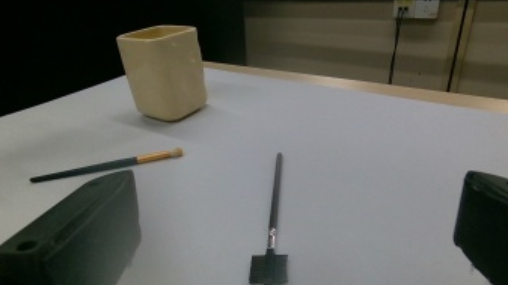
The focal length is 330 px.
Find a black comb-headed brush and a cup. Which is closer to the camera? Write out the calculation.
Black comb-headed brush: at (267, 273), depth: about 21.5 cm
Cup: at (159, 50), depth: about 38.8 cm
Compare the depths: 21.5 < 38.8
Closer: black comb-headed brush
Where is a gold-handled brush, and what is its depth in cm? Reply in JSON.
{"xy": [154, 156], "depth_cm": 35.7}
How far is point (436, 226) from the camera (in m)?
0.24
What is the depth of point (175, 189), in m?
0.31
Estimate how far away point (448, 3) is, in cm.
124.3
